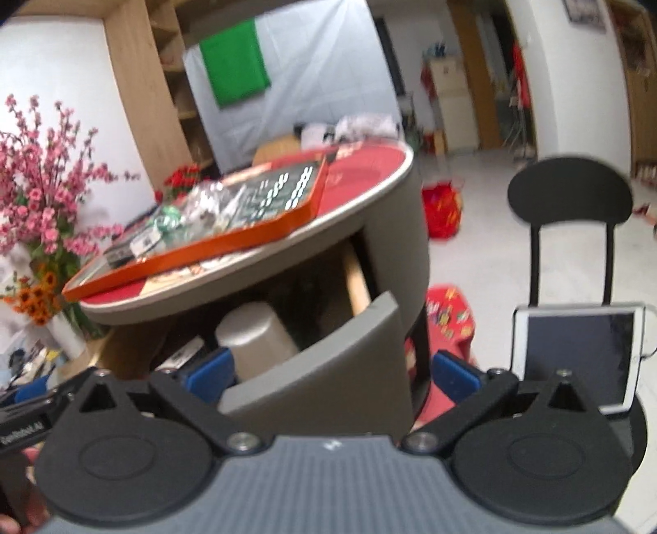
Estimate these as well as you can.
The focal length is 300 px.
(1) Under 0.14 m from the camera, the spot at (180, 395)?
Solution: Yep.
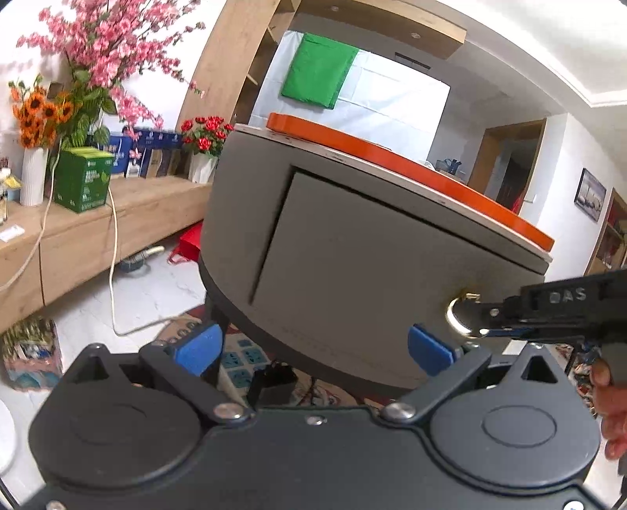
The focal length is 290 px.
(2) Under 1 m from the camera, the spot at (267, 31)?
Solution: Nope.
